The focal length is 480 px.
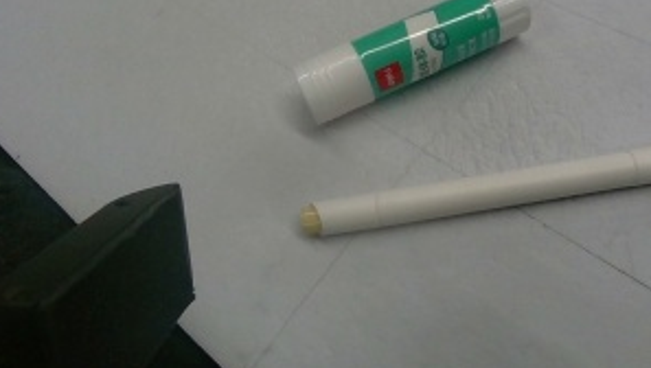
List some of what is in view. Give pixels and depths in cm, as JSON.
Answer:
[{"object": "green-and-white glue stick", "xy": [413, 51], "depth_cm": 18.1}, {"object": "white stick-shaped marker", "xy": [507, 185], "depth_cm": 16.5}]

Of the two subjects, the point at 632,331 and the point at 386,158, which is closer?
the point at 632,331

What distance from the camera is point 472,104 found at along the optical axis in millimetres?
191

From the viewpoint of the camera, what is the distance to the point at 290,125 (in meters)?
0.209

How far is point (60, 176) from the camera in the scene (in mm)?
228

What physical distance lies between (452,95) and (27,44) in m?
0.227

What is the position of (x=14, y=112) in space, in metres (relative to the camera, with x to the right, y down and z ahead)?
(-0.152, -0.035, 0.251)

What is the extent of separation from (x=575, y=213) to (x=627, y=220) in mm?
18

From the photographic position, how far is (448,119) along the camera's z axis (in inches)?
7.54

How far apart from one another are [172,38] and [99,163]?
0.072 meters

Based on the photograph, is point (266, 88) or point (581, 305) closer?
point (581, 305)

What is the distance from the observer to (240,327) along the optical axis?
18.0cm

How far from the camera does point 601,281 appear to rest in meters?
0.153

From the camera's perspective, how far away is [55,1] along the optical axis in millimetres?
280

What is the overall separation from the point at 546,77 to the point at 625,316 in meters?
0.097

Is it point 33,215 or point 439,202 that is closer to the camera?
point 439,202

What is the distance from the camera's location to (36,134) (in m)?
0.242

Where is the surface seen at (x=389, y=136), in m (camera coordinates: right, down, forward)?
(0.027, -0.019, 0.195)
